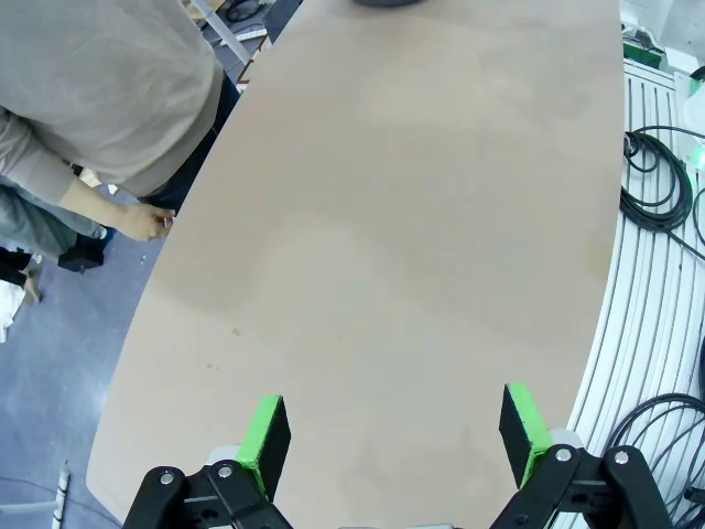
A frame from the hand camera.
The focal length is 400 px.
**From the camera, how far is pixel x=53, y=413? I need it in cm. No need to be exact.**
160cm

**From the camera, how far is pixel x=109, y=111? I need it in cm. No need to be exact.**
52cm

**From the camera, how far is pixel x=559, y=387? I need it in cm. No need to be exact.**
37cm

